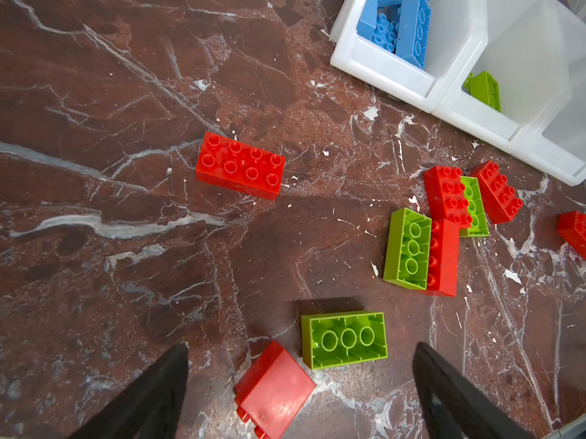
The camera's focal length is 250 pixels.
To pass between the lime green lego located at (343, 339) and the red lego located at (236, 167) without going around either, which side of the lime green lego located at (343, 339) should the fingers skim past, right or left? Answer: Left.
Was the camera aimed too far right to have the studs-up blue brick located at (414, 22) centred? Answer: No.
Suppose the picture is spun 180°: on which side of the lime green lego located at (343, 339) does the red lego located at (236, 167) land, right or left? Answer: Right.
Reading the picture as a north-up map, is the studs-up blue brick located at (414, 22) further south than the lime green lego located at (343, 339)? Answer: No.
